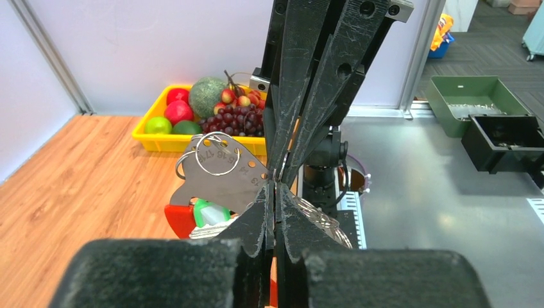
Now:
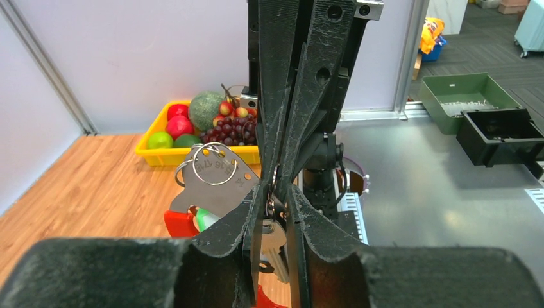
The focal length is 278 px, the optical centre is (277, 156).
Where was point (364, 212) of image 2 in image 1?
[364, 212]
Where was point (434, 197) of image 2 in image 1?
[435, 201]
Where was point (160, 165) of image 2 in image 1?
[157, 150]
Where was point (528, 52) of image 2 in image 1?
[535, 55]
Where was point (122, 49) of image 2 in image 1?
[123, 26]
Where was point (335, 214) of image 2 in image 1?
[335, 213]
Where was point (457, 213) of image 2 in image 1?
[456, 219]
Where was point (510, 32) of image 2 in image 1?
[518, 33]
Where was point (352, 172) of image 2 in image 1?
[354, 171]
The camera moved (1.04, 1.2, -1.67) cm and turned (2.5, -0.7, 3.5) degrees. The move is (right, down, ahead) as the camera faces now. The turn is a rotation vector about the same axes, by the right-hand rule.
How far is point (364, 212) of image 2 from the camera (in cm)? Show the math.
In image 1: (364, 212)
Lens distortion: small
Without the rotation = (364, 212) rotated by (-2.5, 0.7, -3.5) degrees = (372, 219)
Parallax in x = 372 - 364 = 8 px, too small to triangulate
Depth ≈ 56.4 cm
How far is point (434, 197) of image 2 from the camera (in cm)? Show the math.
In image 1: (435, 201)
Lens distortion: small
Without the rotation = (435, 201) rotated by (-2.5, 0.7, -3.5) degrees = (444, 204)
Parallax in x = 444 - 434 = 10 px
Pixels from centre = 444 - 277 = 167 px
Depth = (focal length × move right - pixels from centre × move ahead) / parallax = (278 × 1.04 - 167 × (-1.67)) / 10 = (289.12 - (-278.89)) / 10 = 568.01 / 10 = 56.8 cm
